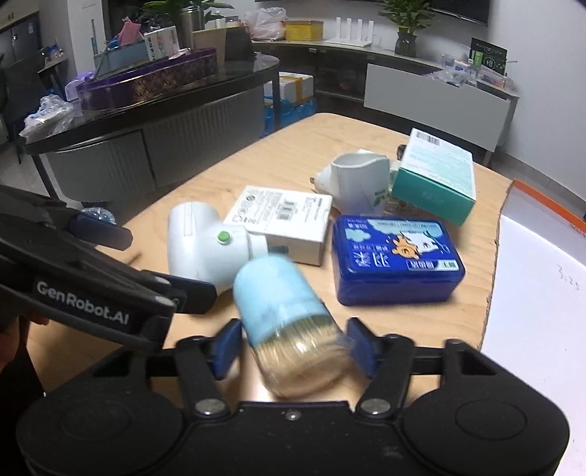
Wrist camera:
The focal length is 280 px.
### How far into the scene is the spot at (397, 259), counting from the camera? [centimetres] Tell me briefly.
Somewhere near 17.3 cm.

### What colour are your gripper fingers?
My gripper fingers are black.

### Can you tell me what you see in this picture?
Several small boxes and rounded objects sit on a wooden table near my gripper, with furniture and plants in the room behind.

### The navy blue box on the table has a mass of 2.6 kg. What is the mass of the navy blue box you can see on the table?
2.6 kg

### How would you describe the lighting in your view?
Bright and fairly even

